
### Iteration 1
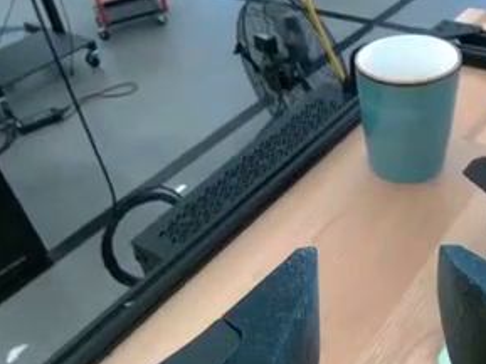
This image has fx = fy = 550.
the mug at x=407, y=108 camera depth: 46.3 cm

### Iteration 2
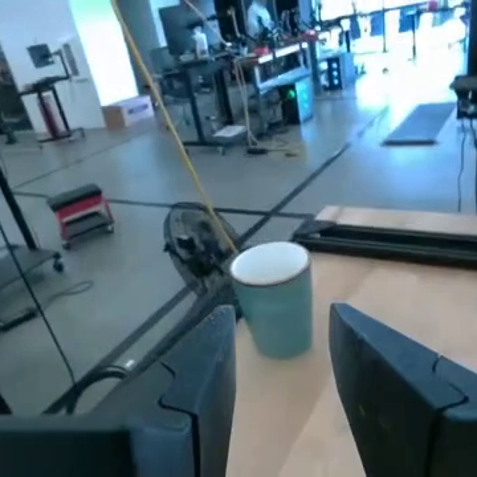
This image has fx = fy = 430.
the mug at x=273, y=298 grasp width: 8.2 cm
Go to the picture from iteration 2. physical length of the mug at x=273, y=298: 13.7 cm
